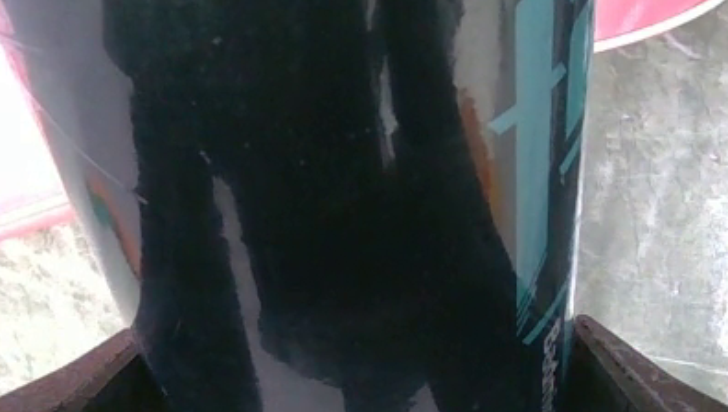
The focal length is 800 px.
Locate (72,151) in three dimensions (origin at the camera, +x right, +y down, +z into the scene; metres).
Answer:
(-0.032, -0.006, 0.090)

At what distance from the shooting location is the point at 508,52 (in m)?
0.082

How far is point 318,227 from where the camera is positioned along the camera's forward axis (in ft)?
0.286

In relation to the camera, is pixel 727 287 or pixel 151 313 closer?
pixel 151 313

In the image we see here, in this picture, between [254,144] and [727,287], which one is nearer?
[254,144]

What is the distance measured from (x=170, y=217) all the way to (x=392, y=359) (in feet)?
0.107

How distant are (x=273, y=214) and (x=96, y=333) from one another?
0.846ft

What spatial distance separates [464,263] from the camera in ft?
0.309

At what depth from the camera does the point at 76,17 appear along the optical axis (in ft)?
0.250

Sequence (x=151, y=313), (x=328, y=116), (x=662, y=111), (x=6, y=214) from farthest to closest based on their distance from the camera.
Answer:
(x=6, y=214) > (x=662, y=111) > (x=151, y=313) > (x=328, y=116)

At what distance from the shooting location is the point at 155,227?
91 mm

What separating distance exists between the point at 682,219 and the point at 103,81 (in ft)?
0.740

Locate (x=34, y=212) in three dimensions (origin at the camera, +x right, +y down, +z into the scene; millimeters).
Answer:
(-122, 3, 302)

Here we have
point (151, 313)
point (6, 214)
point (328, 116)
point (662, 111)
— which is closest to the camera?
point (328, 116)

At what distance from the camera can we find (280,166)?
0.271 ft

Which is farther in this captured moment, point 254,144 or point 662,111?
point 662,111

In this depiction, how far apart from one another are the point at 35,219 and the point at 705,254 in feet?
0.792

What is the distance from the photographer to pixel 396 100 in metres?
0.080

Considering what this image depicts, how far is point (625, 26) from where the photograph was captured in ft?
0.786

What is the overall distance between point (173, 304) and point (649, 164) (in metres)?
0.203

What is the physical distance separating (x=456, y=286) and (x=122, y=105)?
0.043m

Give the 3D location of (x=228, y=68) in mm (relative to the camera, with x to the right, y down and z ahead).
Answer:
(-13, -13, 76)

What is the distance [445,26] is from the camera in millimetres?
77
